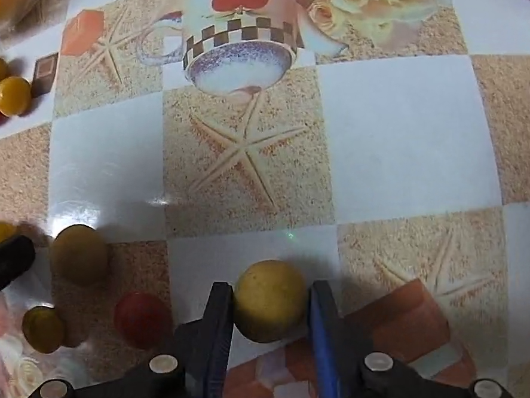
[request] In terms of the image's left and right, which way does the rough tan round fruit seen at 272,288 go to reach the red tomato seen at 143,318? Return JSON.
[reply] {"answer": "left"}
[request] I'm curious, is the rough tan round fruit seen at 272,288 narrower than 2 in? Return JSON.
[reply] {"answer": true}
